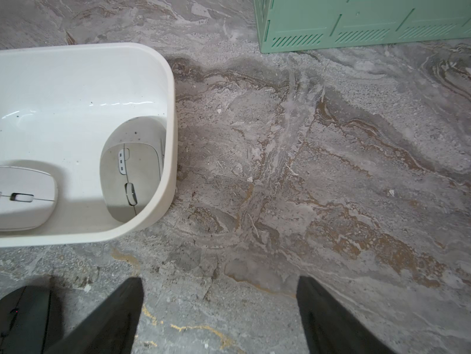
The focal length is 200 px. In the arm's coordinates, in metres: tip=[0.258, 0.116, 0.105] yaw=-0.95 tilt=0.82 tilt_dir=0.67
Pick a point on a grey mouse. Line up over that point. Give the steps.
Grey mouse: pixel (131, 161)
Going straight down, the gripper lands at: (228, 270)
Error right in the picture ~ -0.085 m
Error up in the picture ~ 0.085 m
Picture right, in the arm's axes = (cos(yaw), sin(yaw)) = (cos(-0.95), sin(-0.95)) = (0.582, -0.813)
Picture up, in the arm's axes = (-sin(yaw), cos(yaw)) = (0.813, 0.582)
Move = error right * picture right + error up * picture up = -0.085 * (0.582, -0.813) + 0.085 * (0.813, 0.582) = (0.020, 0.119) m
New position = tip + move = (0.258, 0.116) + (0.020, 0.119) = (0.278, 0.235) m
Length of the move = sqrt(0.020**2 + 0.119**2) = 0.121 m
Lined up before the move (within 0.02 m)? 0.121 >= 0.02, so no
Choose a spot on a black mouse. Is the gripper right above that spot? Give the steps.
Black mouse: pixel (23, 323)
Going straight down, the gripper lands at: (228, 270)
Error right in the picture ~ -0.164 m
Error up in the picture ~ -0.037 m
Picture right, in the arm's axes = (cos(yaw), sin(yaw)) = (cos(-0.95), sin(-0.95)) = (0.582, -0.813)
Picture up, in the arm's axes = (-sin(yaw), cos(yaw)) = (0.813, 0.582)
Move = error right * picture right + error up * picture up = -0.164 * (0.582, -0.813) + (-0.037) * (0.813, 0.582) = (-0.126, 0.112) m
New position = tip + move = (0.258, 0.116) + (-0.126, 0.112) = (0.132, 0.228) m
Length of the move = sqrt((-0.126)**2 + 0.112**2) = 0.169 m
Lined up (within 0.02 m)? 0.169 >= 0.02, so no
